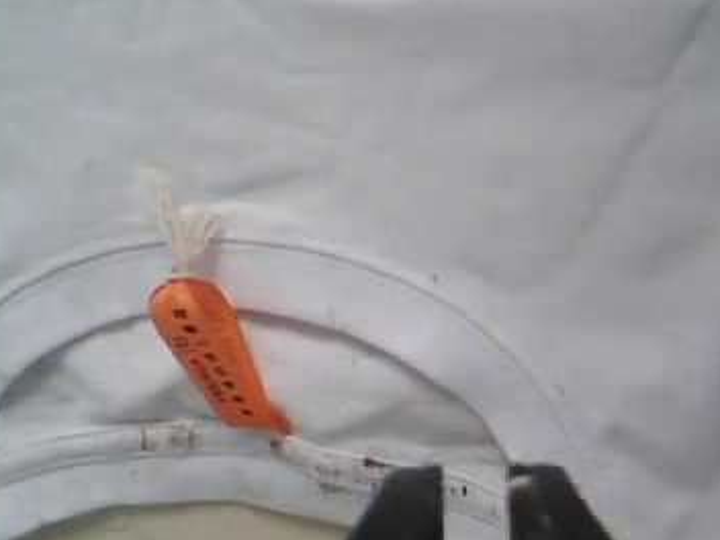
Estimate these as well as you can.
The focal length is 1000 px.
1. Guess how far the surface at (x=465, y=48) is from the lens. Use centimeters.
~22.5 centimeters
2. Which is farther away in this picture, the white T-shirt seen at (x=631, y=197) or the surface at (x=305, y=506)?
the surface at (x=305, y=506)
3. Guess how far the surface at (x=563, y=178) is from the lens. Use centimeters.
~22.8 centimeters
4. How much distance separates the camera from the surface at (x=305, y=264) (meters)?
~0.253 meters
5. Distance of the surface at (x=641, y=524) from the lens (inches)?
~9.7 inches
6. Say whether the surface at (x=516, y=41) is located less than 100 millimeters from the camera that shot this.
no
